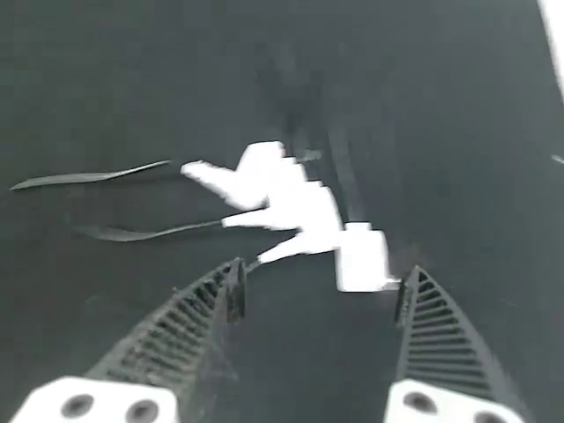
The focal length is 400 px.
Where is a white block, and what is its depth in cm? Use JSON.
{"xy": [361, 256], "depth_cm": 32.8}
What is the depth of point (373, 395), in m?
0.315
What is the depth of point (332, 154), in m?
0.336
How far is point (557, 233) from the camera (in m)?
0.362
